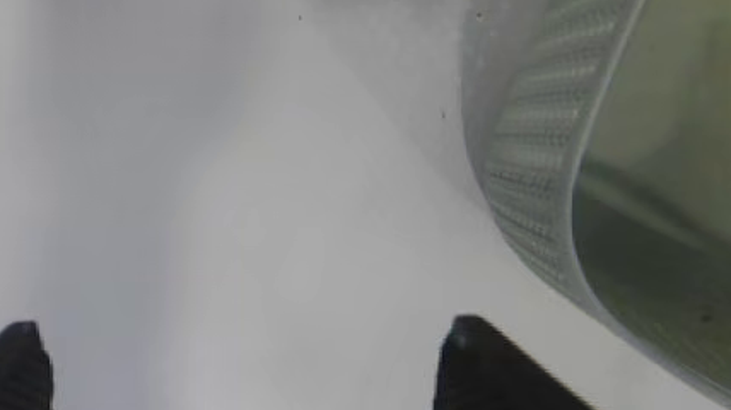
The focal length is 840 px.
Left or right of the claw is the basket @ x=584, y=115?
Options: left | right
right
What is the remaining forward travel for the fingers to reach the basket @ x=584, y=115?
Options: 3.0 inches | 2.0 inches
3.0 inches
